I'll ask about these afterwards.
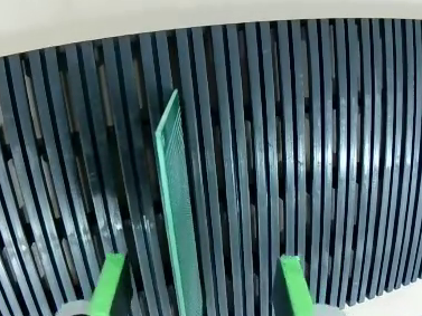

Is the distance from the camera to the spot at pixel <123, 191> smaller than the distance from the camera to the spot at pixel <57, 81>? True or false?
false
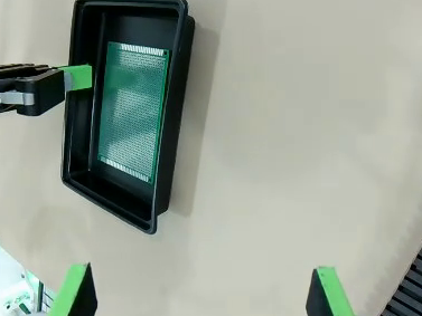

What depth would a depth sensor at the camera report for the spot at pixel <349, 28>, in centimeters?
It's 23.8 centimetres away.
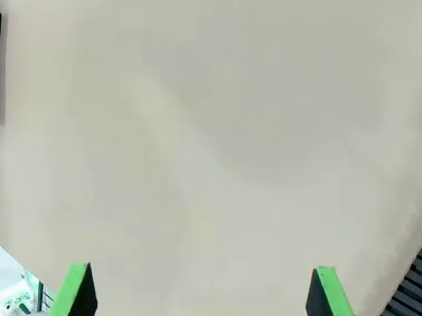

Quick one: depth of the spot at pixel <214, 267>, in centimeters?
Roughly 33.0 centimetres from the viewpoint.
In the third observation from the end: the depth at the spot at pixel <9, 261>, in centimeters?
17.9 centimetres or so.
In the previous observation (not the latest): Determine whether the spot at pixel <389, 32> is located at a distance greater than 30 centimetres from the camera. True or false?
false
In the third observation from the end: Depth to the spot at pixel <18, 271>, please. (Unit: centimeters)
17.8 centimetres or so.
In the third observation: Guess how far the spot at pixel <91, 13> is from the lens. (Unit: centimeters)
Roughly 37.7 centimetres.
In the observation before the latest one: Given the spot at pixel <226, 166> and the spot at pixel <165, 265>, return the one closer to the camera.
Closer: the spot at pixel <226, 166>
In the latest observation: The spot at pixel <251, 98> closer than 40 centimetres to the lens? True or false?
true
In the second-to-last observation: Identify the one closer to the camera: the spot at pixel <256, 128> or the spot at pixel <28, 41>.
the spot at pixel <256, 128>
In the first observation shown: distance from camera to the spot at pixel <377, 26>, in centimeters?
I'd estimate 19.2 centimetres.
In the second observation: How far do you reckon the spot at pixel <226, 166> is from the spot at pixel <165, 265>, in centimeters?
Approximately 12.1 centimetres.
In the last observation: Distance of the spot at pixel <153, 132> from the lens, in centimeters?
About 34.7 centimetres from the camera.
